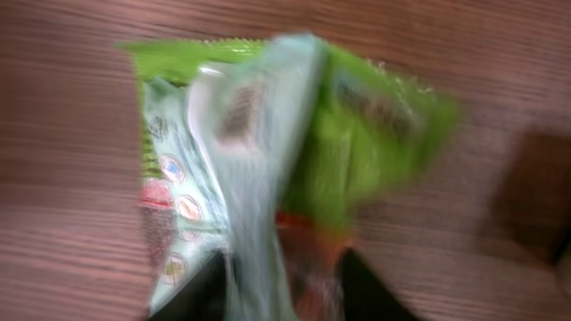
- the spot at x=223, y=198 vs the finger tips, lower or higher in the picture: Higher
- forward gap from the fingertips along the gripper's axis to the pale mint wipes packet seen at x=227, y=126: 5.1 centimeters
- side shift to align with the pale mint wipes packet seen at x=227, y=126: 2.5 centimeters left
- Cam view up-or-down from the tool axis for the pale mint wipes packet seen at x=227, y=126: Up
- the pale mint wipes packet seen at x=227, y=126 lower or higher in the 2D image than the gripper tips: Higher
